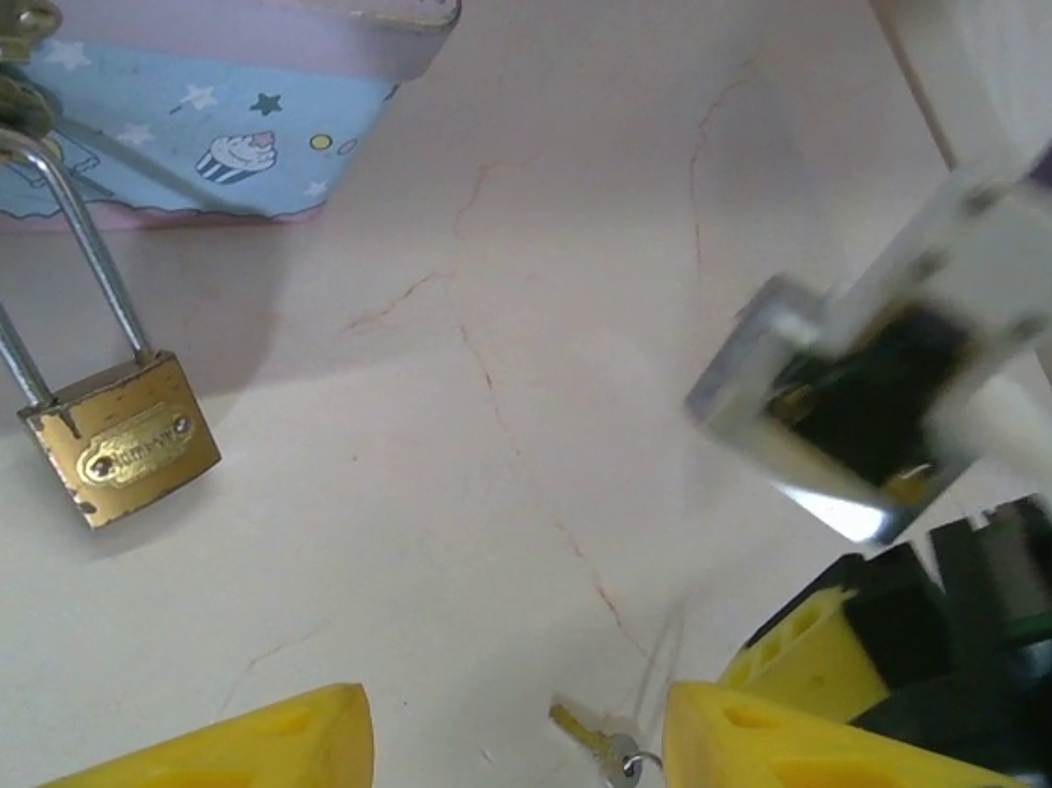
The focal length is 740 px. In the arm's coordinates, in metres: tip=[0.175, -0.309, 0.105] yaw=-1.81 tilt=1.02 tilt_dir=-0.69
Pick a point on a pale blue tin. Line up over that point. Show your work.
Pale blue tin: pixel (187, 112)
Where the gripper would land: (291, 735)
Error right in the picture ≈ -0.050 m
Error up in the picture ≈ 0.111 m
Picture right, in the arm's axes = (cos(yaw), sin(yaw)) = (cos(-1.81), sin(-1.81)) = (-0.237, -0.972)
Picture up, in the arm's axes = (-sin(yaw), cos(yaw)) = (0.972, -0.237)
Move = error right × picture right + error up × picture up = -0.050 × (-0.237, -0.972) + 0.111 × (0.972, -0.237) = (0.120, 0.022) m
Target = tip + move = (0.175, -0.309) + (0.120, 0.022) = (0.295, -0.287) m
Distance to move = √(0.120² + 0.022²) = 0.122 m
Lined up before moving (within 0.02 m)? 0.122 ≥ 0.02, so no
